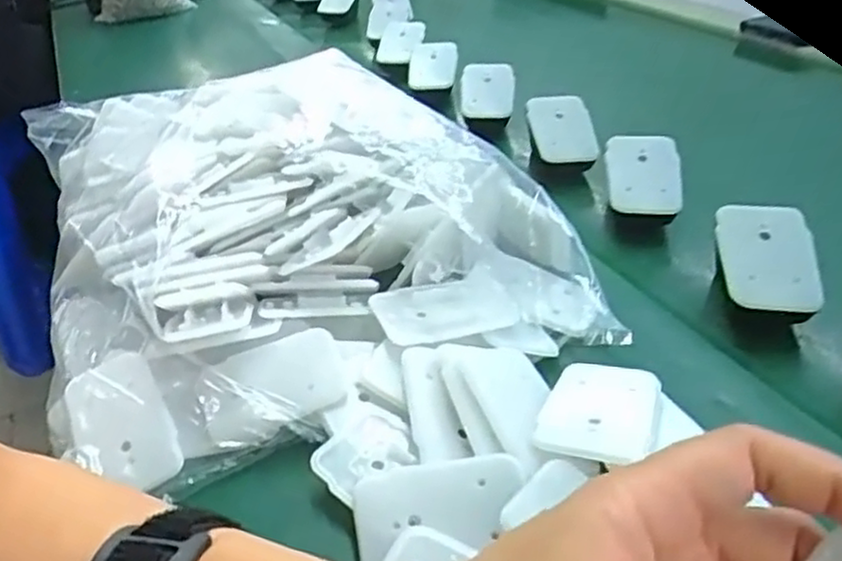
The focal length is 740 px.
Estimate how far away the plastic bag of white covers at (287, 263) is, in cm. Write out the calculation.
Opposite edges: (49, 439), (589, 255)
Real size ~ 34.9 cm
Size in the image = sqrt((589 - 49)**2 + (439 - 255)**2) = 570 px
Distance from the camera = focal length * real size / size in the image = 740 * 34.9 / 570 = 45.3 cm
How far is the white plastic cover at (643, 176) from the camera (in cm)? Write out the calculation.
Opposite edges: (643, 135), (643, 215)
Real size ~ 5.1 cm
Size in the image = 215 - 135 = 80 px
Distance from the camera = focal length * real size / size in the image = 740 * 5.1 / 80 = 47.2 cm
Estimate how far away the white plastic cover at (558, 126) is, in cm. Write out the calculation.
Opposite edges: (529, 129), (594, 129)
Real size ~ 4.9 cm
Size in the image = 594 - 529 = 65 px
Distance from the camera = focal length * real size / size in the image = 740 * 4.9 / 65 = 55.8 cm
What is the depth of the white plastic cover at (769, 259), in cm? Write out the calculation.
Opposite edges: (718, 259), (817, 259)
Real size ~ 5.0 cm
Size in the image = 817 - 718 = 99 px
Distance from the camera = focal length * real size / size in the image = 740 * 5.0 / 99 = 37.4 cm
